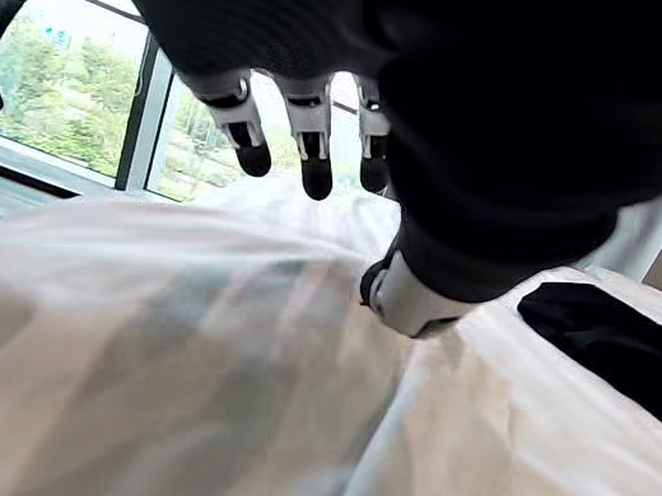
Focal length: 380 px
larger camera distance the black cloth at (654, 366) or point (471, 477): the black cloth at (654, 366)
depth order point (117, 304) vs point (82, 469) - farther: point (117, 304)
point (14, 313) depth (from camera): 0.14 m
front-most of point (495, 216), point (350, 322): point (495, 216)
depth of point (418, 279): 0.08 m
Euclidean distance the black cloth at (654, 366) to point (117, 304): 0.42 m
distance from point (418, 279) to point (14, 313): 0.14 m
